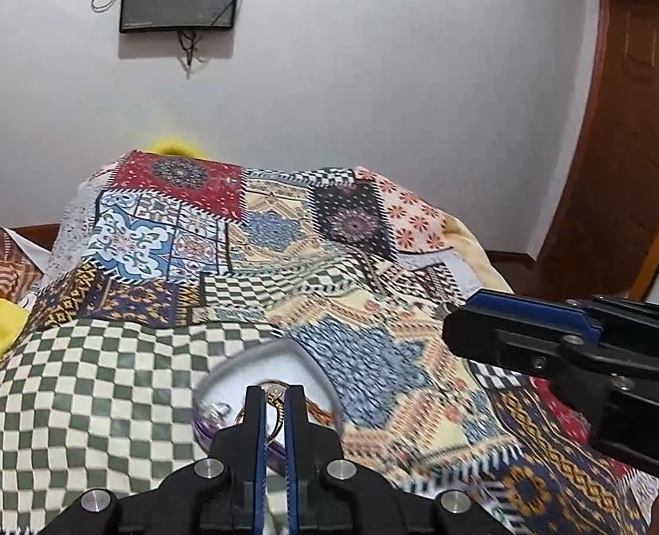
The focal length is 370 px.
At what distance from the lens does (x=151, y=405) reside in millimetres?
225

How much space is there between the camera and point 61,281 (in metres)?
0.38

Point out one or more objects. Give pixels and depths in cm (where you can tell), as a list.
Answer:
- patchwork bedspread [134, 374]: 23.8 cm
- round clear jewelry box [244, 365]

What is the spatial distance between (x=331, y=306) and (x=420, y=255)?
36.2 centimetres

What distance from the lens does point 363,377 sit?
0.30 meters

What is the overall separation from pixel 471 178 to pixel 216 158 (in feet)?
4.02

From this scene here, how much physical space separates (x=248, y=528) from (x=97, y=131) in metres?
1.46

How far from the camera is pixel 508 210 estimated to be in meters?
1.93

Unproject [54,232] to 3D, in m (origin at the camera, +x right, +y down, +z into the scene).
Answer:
(-0.638, -0.101, 0.685)

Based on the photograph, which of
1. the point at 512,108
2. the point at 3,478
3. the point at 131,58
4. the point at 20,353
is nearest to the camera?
the point at 3,478

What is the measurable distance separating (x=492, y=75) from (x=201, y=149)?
136.5 cm

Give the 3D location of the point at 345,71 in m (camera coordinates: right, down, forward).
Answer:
(0.084, -0.770, 1.297)

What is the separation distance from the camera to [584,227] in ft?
5.47

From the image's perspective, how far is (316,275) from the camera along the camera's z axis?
1.395 ft

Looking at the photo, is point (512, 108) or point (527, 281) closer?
point (512, 108)

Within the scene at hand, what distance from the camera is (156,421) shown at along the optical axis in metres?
0.22

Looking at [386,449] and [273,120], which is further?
[273,120]

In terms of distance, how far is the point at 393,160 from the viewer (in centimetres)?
157.2
